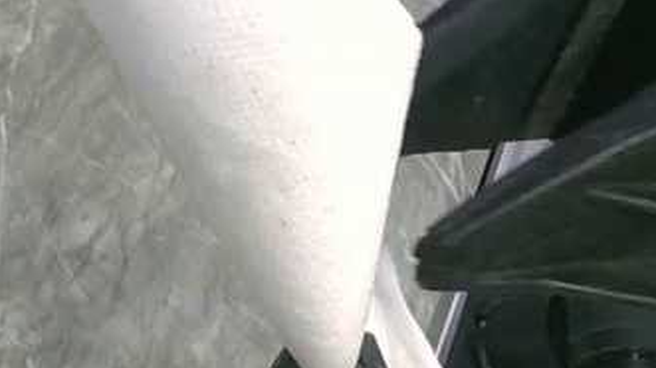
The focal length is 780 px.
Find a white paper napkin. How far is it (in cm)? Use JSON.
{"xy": [266, 52], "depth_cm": 7.9}
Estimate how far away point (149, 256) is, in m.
0.370
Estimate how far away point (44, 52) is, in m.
0.358
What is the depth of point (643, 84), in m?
0.189
